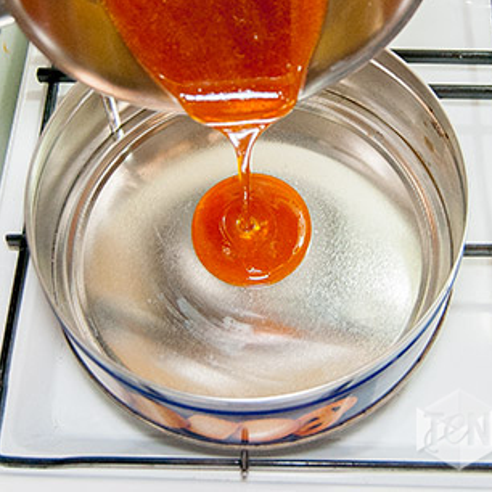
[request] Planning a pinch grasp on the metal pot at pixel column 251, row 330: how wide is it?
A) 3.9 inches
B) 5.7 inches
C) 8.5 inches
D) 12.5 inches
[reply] C
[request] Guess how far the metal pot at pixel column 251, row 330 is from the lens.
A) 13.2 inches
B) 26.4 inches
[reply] B
